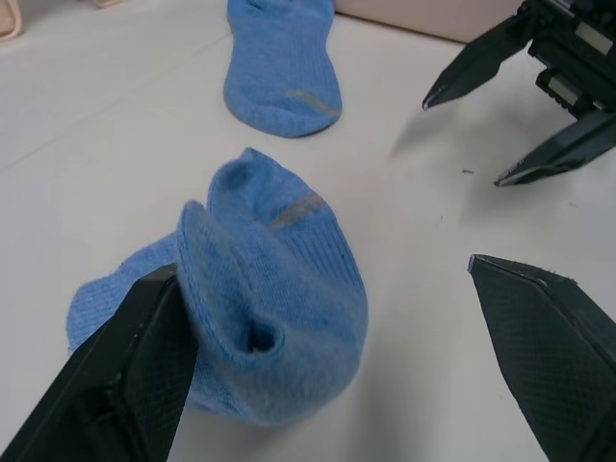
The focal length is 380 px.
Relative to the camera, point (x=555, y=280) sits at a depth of 7.3 centimeters.
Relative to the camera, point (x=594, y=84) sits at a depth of 18.4 centimeters.
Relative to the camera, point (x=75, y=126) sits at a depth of 24.2 centimeters.
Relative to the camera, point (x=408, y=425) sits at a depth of 13.9 centimeters.
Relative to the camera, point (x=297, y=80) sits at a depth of 27.2 centimeters.
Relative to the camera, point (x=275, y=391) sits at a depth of 7.5 centimeters.
